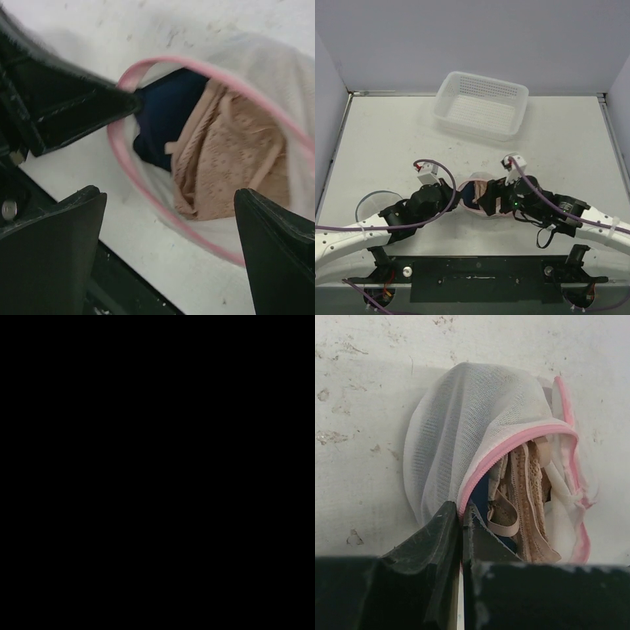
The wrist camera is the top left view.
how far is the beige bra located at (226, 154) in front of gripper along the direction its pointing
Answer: 5 centimeters.
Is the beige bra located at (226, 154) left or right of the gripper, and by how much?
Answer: 4 centimeters to the right.
